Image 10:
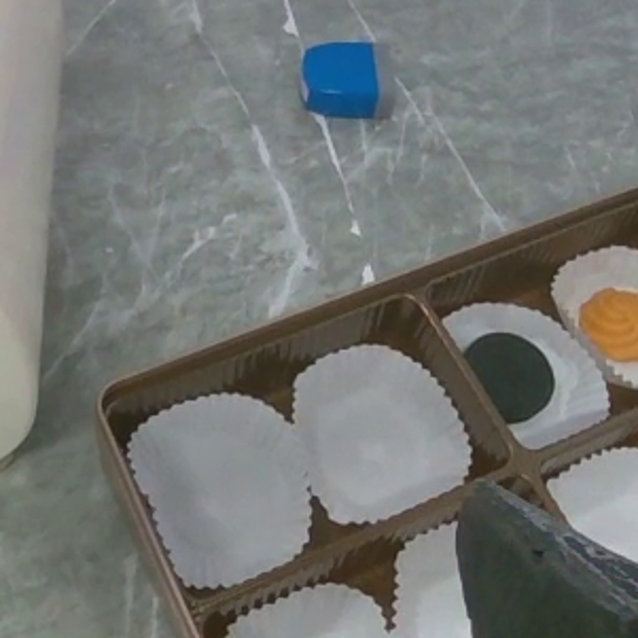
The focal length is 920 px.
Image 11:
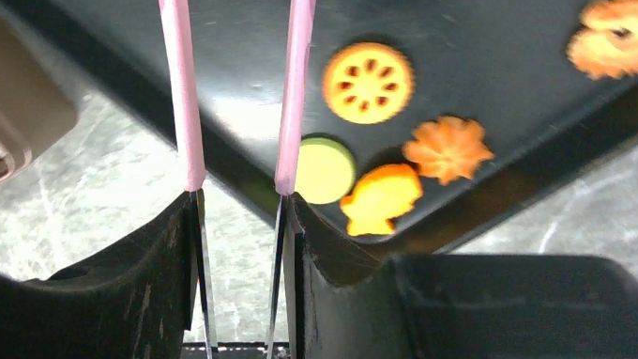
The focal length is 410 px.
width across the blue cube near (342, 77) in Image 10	4.5 centimetres
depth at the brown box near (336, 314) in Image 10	41.5 centimetres
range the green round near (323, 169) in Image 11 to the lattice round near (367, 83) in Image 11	5.9 centimetres
